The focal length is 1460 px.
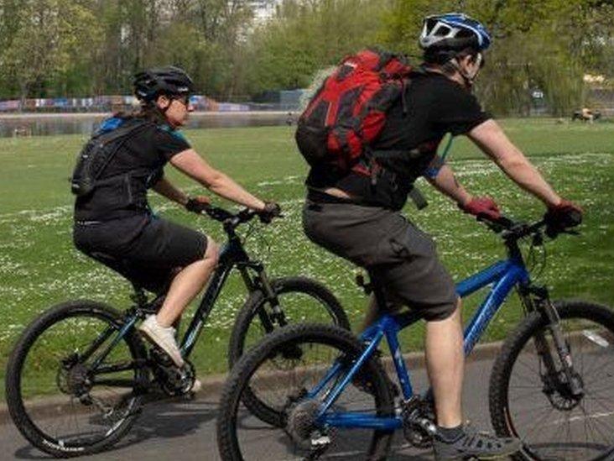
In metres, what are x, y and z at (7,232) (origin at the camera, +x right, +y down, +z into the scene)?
(-3.94, 0.02, 19.08)

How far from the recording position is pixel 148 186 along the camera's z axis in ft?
23.4

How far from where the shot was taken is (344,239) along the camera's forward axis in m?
5.81

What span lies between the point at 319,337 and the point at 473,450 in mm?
806

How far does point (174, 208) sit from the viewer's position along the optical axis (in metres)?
21.0

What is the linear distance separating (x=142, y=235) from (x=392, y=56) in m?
1.78

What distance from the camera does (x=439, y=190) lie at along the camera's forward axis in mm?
6621

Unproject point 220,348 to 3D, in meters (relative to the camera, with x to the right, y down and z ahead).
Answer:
(-0.57, 0.77, 9.55)

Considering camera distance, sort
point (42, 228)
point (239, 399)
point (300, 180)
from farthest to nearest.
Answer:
point (300, 180), point (42, 228), point (239, 399)

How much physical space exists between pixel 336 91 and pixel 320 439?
1.37 metres

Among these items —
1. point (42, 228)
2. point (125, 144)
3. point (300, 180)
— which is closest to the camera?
point (125, 144)

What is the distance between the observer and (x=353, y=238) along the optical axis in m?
5.79

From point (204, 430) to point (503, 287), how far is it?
2.06 metres

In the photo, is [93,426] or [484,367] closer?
[93,426]

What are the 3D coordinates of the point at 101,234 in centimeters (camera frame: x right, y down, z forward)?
(-99, 2, 696)

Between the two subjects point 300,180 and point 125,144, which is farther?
point 300,180

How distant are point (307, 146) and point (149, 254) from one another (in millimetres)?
1575

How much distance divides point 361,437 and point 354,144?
1.20 meters

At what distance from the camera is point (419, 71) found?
18.9 ft

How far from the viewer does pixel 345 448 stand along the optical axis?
5.89 m

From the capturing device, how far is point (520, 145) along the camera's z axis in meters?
46.9

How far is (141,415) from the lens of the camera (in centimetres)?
777

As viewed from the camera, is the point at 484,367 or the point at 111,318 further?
the point at 484,367
